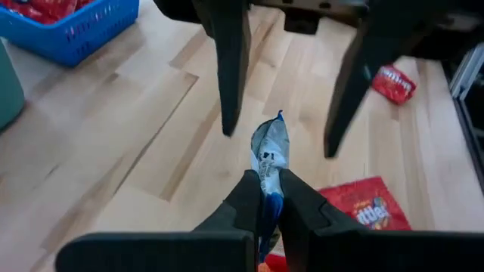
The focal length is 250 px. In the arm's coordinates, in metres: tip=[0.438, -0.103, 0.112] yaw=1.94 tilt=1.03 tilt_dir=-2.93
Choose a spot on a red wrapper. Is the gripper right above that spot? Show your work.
Red wrapper: pixel (394, 85)
Where the gripper would land: (266, 180)
Offset right in the picture ≈ 0.238 m
Offset up in the picture ≈ 0.229 m
Picture right, in the arm's axes = (cos(yaw), sin(yaw)) = (cos(1.94), sin(1.94)) = (-0.361, 0.933)
Picture up, in the arm's axes = (-sin(yaw), cos(yaw)) = (-0.933, -0.361)
Move = offset right * picture right + offset up * picture up = 0.238 * (-0.361, 0.933) + 0.229 * (-0.933, -0.361) = (-0.300, 0.139) m
Target = tip + move = (0.438, -0.103) + (-0.300, 0.139) = (0.138, 0.036) m
Distance to move = sqrt((-0.300)^2 + 0.139^2) = 0.331 m
Lined up (within 0.02 m)? 0.331 >= 0.02, so no
